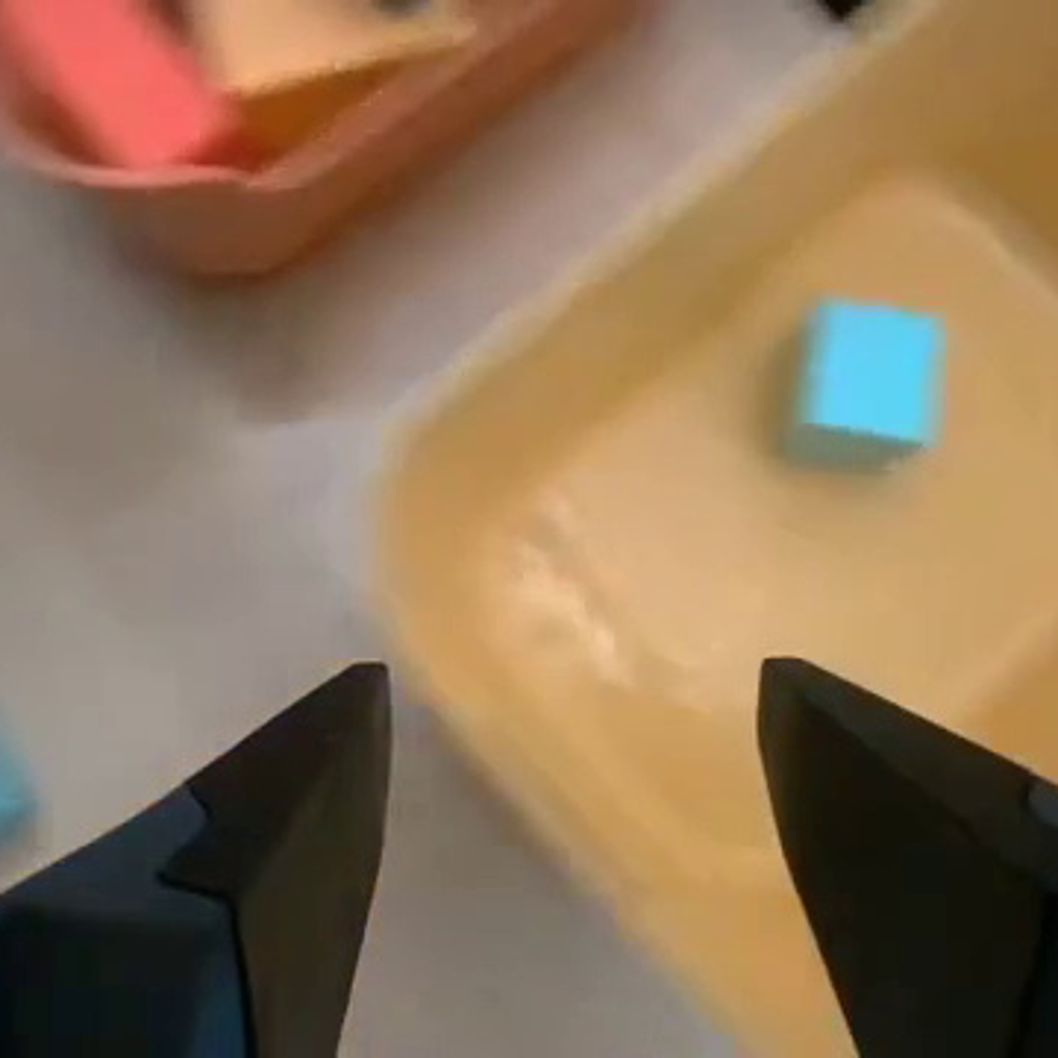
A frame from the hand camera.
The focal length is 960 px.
If a spotlight crossed the photo starting at the right edge, would it light the light blue cube at (865, 415) before or after lighting the centre?

before

Pulling the light blue cube at (865, 415) toward the side edge of the photo it's closest to: left or right?

right

